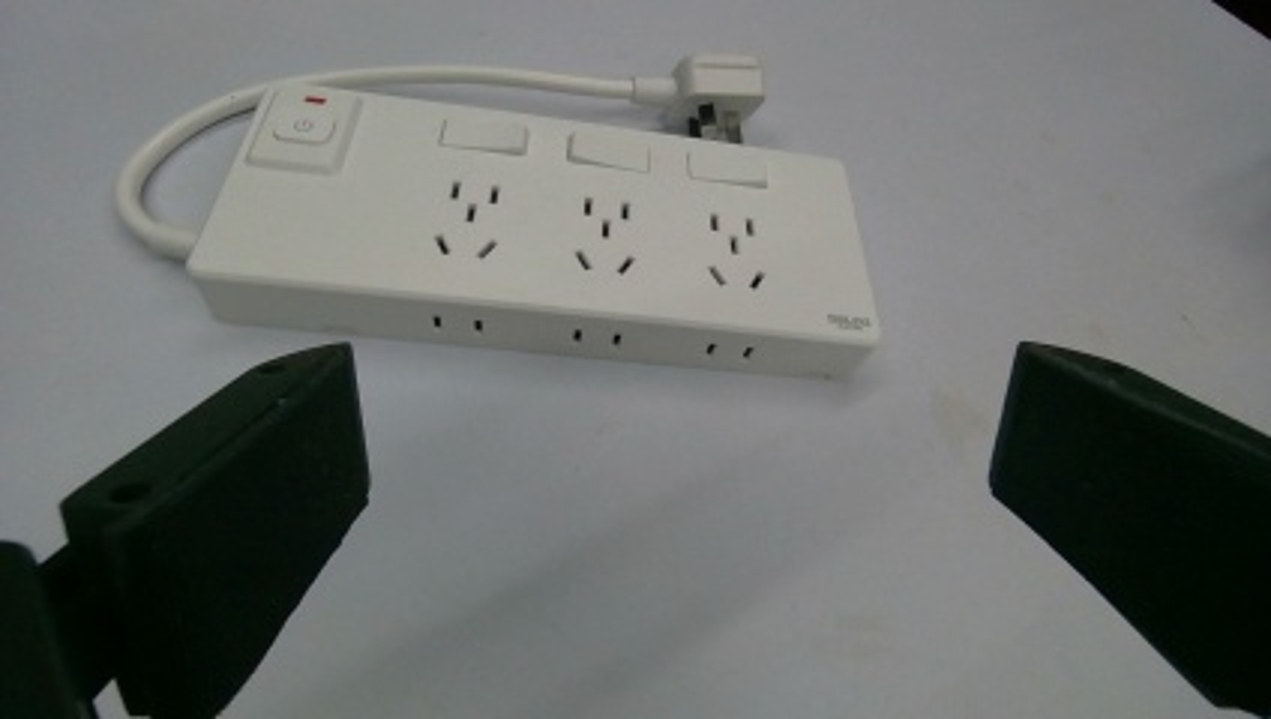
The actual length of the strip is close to ten inches.
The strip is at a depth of eight inches.
